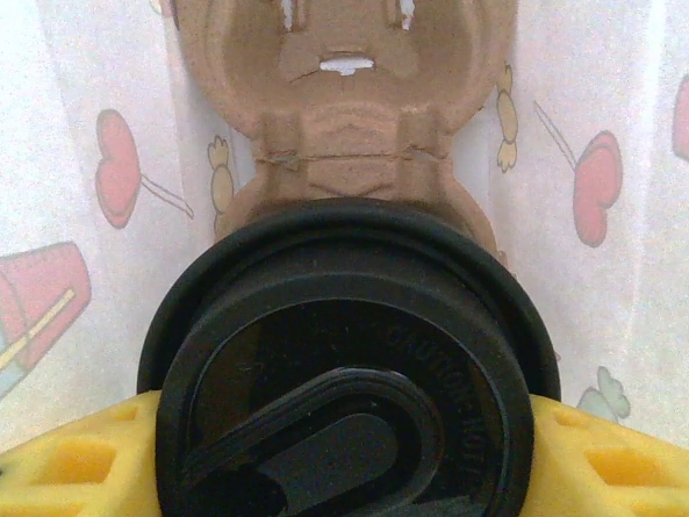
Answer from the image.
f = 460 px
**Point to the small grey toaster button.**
I can't spot any small grey toaster button.

**how about pixel (476,270), is it farther than 5 inches from the camera
(Y/N)**
N

